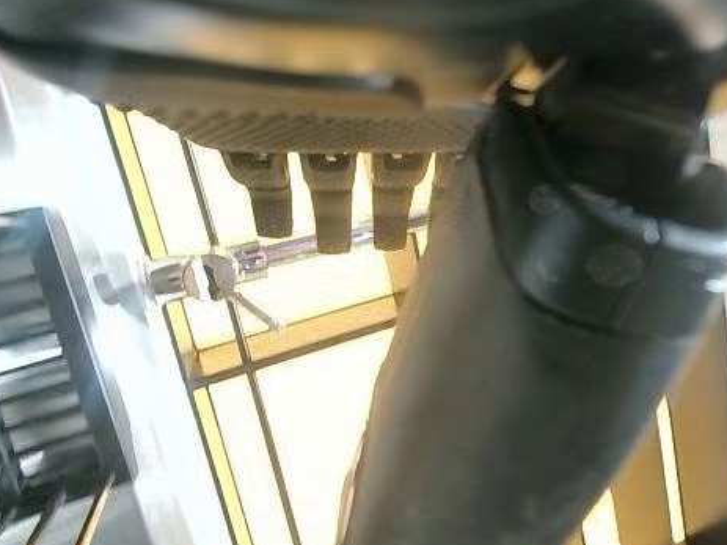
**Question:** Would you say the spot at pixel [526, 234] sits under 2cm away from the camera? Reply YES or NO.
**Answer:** NO.

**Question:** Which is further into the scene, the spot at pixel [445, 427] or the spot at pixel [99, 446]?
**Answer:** The spot at pixel [99, 446].

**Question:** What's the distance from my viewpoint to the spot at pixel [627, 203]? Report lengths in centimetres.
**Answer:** 4.9cm.

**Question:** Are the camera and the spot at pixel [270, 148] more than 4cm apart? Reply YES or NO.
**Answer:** YES.

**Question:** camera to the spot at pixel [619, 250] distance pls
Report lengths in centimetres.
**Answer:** 4.6cm.

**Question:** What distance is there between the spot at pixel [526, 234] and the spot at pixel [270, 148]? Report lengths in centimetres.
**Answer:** 5.0cm.

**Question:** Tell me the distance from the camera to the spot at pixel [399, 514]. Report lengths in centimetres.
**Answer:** 6.9cm.

